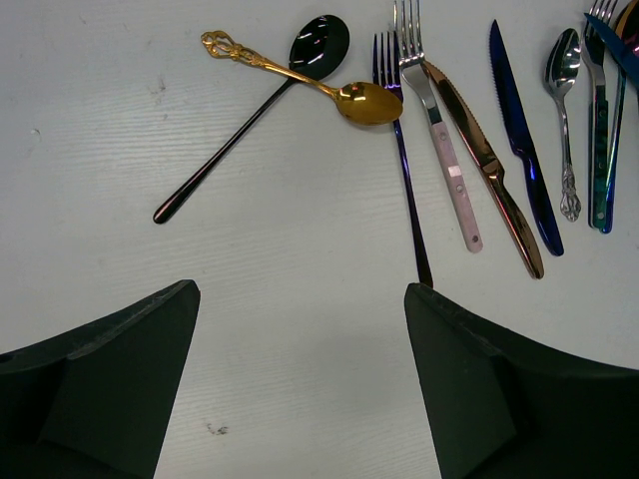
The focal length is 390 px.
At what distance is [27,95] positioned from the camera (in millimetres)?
279

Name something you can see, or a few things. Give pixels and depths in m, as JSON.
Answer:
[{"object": "gold spoon", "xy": [364, 100], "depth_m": 0.302}]

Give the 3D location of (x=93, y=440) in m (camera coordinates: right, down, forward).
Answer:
(-0.047, 0.041, 0.082)

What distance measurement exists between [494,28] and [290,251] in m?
0.261

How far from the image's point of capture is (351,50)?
315 millimetres

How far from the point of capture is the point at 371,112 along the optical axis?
0.997 ft

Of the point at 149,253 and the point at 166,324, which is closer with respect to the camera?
the point at 166,324

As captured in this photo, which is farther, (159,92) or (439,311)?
(159,92)

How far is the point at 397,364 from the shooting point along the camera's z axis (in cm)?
33.4

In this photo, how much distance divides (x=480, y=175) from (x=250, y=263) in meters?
0.212

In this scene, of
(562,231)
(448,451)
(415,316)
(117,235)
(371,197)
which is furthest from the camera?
(562,231)

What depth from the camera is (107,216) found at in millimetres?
291

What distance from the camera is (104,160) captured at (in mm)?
289

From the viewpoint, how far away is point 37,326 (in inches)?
11.29

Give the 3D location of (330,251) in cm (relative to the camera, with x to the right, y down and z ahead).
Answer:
(1.3, 0.5, 32.0)

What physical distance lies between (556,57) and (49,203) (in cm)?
42.5

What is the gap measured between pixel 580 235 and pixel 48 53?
0.465 meters

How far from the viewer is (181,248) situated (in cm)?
30.1
